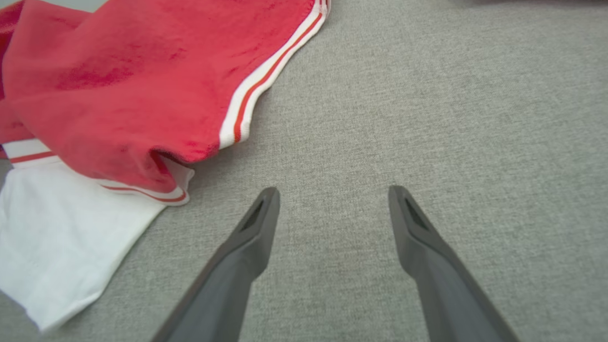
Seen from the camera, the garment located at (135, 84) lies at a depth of 18 cm.
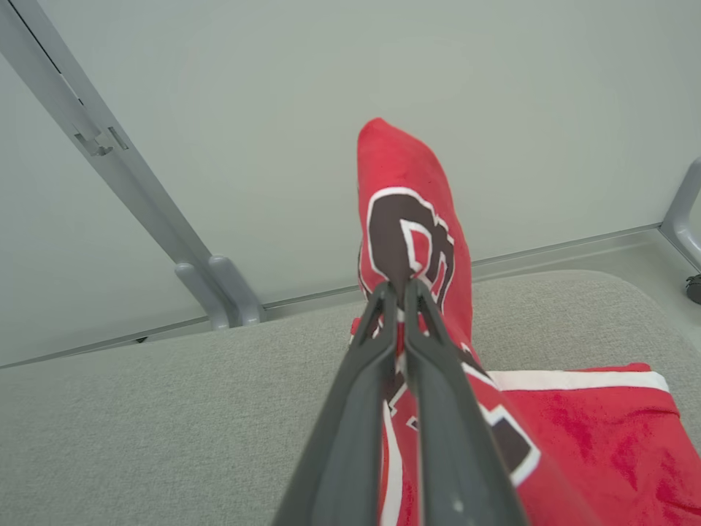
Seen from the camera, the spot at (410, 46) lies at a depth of 47 cm.
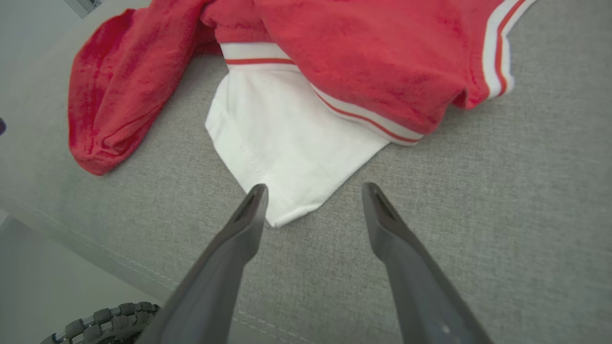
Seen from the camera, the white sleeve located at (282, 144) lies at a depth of 14 cm.
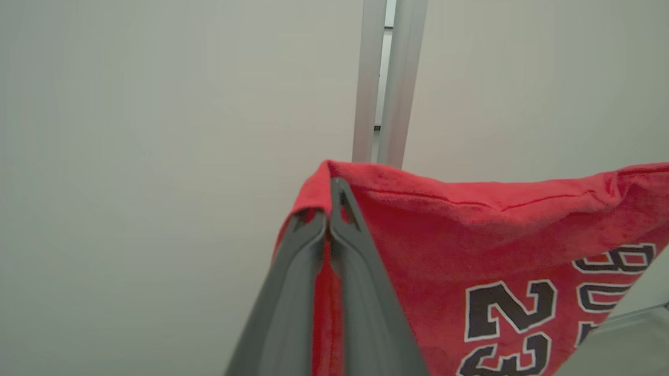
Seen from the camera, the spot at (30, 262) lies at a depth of 39 cm.
